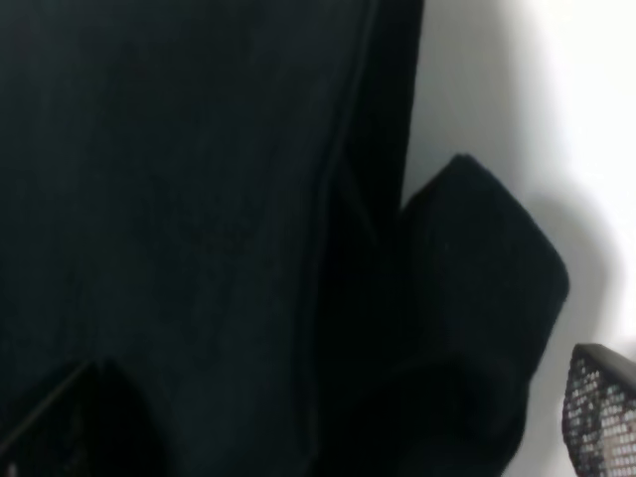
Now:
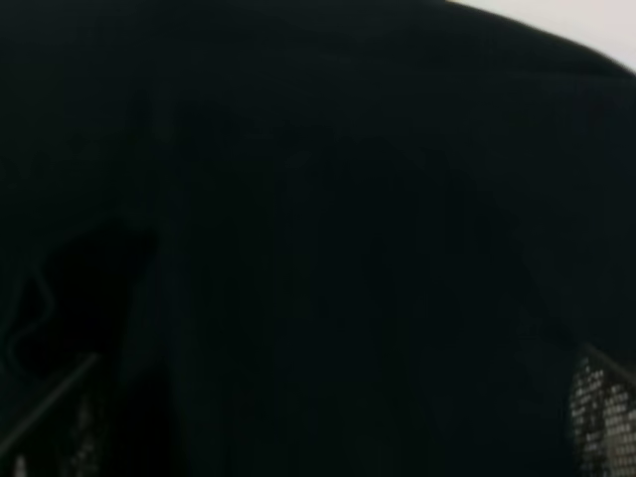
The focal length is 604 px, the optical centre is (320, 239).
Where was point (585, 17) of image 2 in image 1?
out of view
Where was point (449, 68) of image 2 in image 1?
out of view
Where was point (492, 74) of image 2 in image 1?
out of view
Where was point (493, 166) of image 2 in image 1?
out of view
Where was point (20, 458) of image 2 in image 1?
on the gripper
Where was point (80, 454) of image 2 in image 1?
on the gripper
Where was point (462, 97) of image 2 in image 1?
out of view
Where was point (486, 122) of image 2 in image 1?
out of view
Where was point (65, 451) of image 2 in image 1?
on the gripper
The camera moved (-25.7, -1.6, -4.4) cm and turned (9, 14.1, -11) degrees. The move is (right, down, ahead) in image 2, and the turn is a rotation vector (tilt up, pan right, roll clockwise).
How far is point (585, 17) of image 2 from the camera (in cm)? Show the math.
Match in image 1: out of view, so can't triangulate
Estimated depth ≈ 20.5 cm
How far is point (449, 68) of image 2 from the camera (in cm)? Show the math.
Match in image 1: out of view, so can't triangulate
Estimated depth ≈ 20.5 cm
